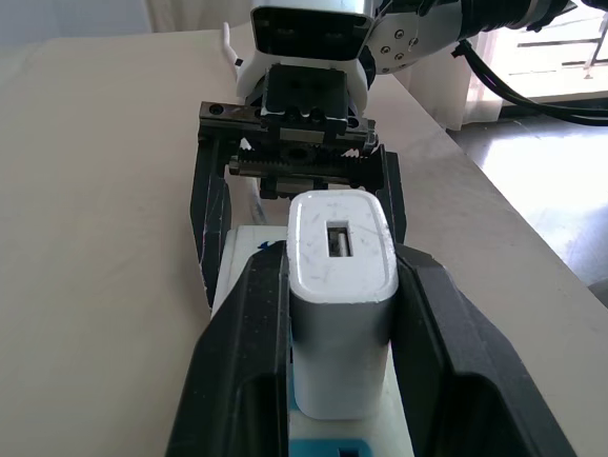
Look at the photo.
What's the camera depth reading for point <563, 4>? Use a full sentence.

Point <563, 4> lies at roughly 25.1 cm from the camera.

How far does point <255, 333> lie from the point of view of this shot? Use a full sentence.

The depth at point <255, 333> is 6.5 cm.

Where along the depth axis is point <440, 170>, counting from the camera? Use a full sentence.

Point <440, 170> lies at roughly 26.2 cm from the camera.

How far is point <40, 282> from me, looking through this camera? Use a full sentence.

Measured from the camera, point <40, 282> is 18.6 cm away.

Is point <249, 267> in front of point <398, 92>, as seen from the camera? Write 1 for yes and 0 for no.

1

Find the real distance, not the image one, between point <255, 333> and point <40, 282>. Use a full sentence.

Point <255, 333> and point <40, 282> sit about 16.6 cm from each other.

